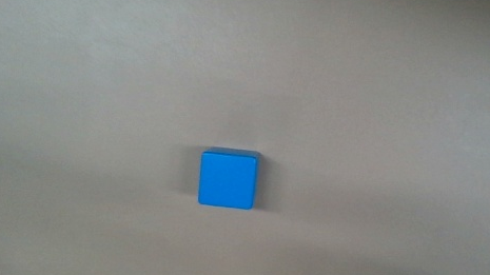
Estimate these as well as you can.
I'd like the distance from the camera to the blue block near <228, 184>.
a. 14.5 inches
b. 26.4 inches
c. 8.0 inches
a. 14.5 inches
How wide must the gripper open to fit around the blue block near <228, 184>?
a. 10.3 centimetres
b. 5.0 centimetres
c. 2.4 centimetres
b. 5.0 centimetres
